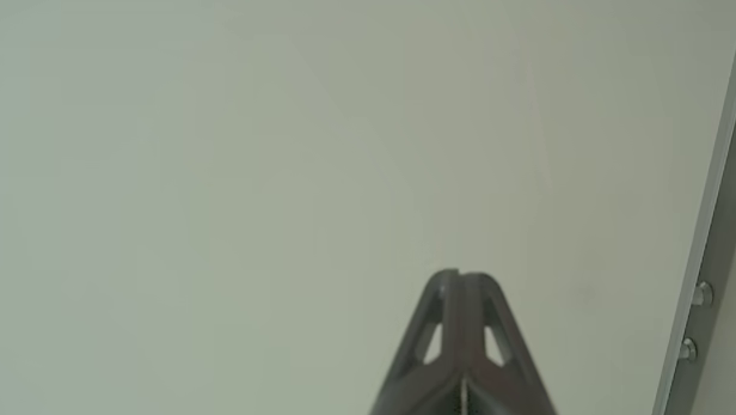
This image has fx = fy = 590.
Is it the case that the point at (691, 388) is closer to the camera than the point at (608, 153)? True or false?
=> False.
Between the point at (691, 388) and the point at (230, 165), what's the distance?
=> 75.1 centimeters.
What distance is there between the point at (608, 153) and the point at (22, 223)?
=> 67.2 centimeters.
